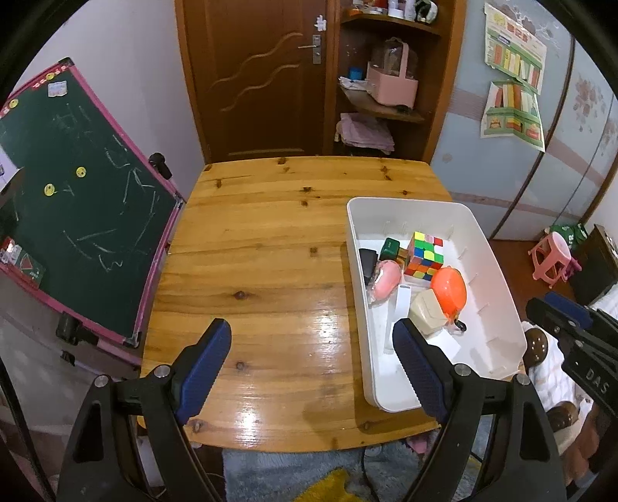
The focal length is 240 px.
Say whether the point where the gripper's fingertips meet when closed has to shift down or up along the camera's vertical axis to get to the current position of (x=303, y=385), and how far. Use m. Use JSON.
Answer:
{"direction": "down", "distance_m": 0.136}

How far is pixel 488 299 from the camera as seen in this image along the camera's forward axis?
12.27 inches

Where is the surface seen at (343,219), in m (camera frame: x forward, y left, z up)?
(0.466, -0.068, 0.076)

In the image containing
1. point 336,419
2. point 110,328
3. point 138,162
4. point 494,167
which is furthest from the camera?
point 494,167

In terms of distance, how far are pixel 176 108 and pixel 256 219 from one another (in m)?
1.13

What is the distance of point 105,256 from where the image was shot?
1.326 ft

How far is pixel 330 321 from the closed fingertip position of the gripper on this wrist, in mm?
223

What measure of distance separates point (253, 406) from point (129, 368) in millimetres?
598

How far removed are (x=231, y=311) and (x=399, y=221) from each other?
0.33 m

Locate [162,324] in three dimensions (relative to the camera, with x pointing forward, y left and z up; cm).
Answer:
(32.9, 24.4, -11.1)

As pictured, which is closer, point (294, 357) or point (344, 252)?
point (294, 357)

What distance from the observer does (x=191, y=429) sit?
23.6cm

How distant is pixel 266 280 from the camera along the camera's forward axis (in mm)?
383

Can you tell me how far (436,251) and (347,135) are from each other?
953 millimetres

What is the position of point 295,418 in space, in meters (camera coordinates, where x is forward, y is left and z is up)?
(0.258, 0.018, -0.209)

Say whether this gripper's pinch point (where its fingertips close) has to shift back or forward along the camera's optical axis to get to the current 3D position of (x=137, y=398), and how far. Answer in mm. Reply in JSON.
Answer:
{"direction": "back", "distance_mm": 75}

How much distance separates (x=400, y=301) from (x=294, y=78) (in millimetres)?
1374

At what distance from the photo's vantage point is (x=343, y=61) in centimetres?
98.3

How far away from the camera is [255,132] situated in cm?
137.5

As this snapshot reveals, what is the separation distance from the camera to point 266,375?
0.29 meters

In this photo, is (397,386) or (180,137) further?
(180,137)

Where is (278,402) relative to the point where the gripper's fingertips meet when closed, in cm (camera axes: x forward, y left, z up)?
(14.0, 4.1, -15.7)

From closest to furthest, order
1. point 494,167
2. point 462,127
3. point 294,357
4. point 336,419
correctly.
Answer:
point 336,419 → point 294,357 → point 462,127 → point 494,167

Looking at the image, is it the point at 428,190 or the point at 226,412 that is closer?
the point at 226,412

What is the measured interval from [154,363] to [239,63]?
1.47m

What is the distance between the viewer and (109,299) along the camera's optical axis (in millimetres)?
395

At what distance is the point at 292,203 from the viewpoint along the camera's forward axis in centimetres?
49.3
